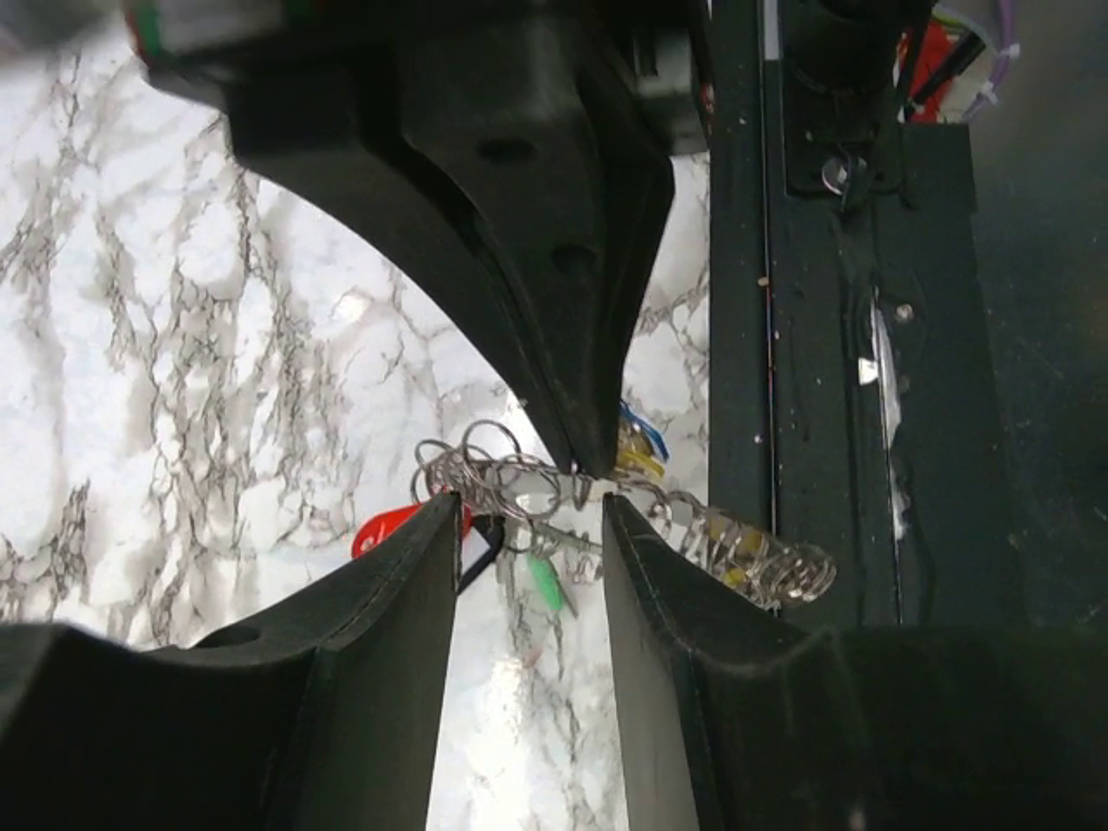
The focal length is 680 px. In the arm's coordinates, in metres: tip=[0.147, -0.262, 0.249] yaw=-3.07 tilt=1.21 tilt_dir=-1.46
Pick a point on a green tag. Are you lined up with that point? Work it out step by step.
Green tag: pixel (549, 584)
Spot straight below the gripper: (590, 599)
Gap right in the image ≈ -0.022 m
Gap up in the image ≈ 0.009 m
Image right, in the arm's axes = (cos(yaw), sin(yaw)) = (cos(-3.07), sin(-3.07)) = (-0.997, -0.072)
Image up, in the arm's axes = (-sin(yaw), cos(yaw)) = (0.072, -0.997)
Move = gap right × image right + gap up × image up = -0.022 × (-0.997, -0.072) + 0.009 × (0.072, -0.997) = (0.023, -0.007) m
New position = tip + move = (0.147, -0.262) + (0.023, -0.007) = (0.170, -0.269) m
Distance to move = √(0.023² + (-0.007)²) = 0.024 m
Lined up (within 0.02 m)? 0.024 ≥ 0.02, so no
